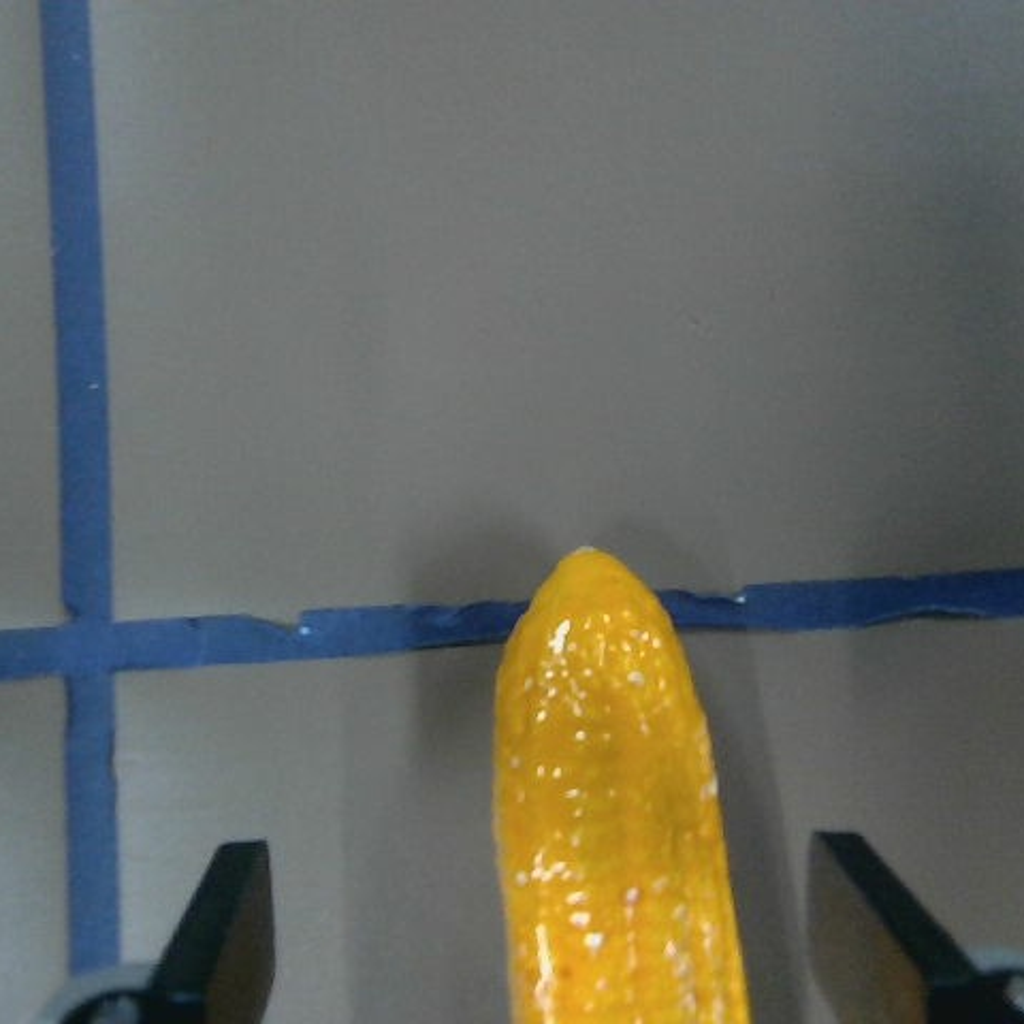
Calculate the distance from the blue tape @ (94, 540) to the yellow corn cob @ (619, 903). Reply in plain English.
Around 118 millimeters.

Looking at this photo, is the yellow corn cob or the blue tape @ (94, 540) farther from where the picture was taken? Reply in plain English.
The farther one is the blue tape.

